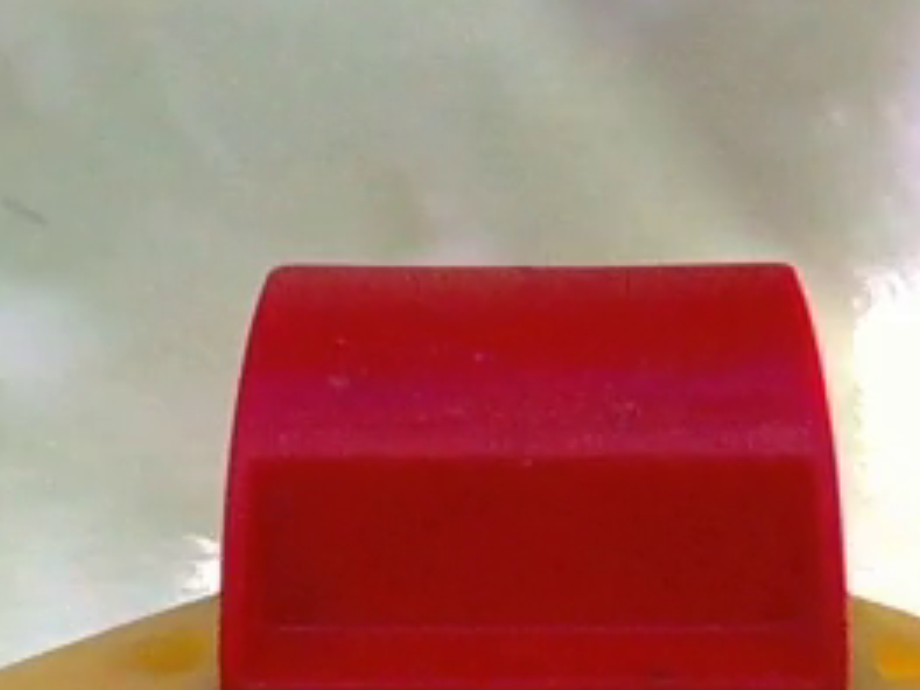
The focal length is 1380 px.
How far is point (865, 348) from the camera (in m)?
0.111
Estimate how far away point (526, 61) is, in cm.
10.6
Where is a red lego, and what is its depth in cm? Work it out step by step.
Location: (536, 625)
Endpoints: (222, 630), (844, 630)
Size in pixels = 844 - 222 = 622 px
Real size ≈ 3.1 cm
Distance from the camera = focal length · real size / size in pixels = 1380 · 3.1 / 622 = 6.9 cm
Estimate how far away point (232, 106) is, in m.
0.107
